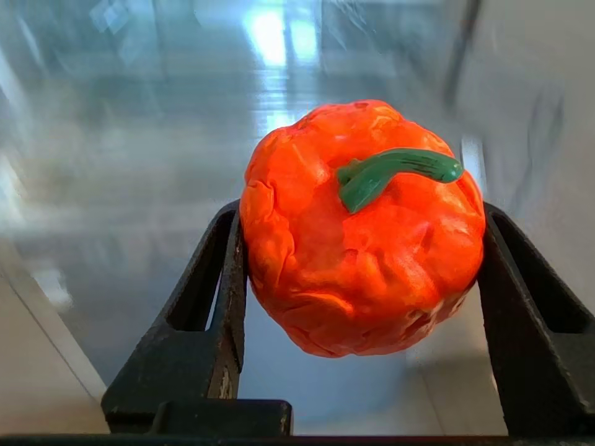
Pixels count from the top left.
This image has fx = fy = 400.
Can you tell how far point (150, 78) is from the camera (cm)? about 51.6 cm
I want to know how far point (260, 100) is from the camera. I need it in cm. about 54.4 cm
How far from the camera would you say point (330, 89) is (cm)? about 56.7 cm
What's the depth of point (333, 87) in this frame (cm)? about 56.8 cm
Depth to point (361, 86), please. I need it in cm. about 56.9 cm
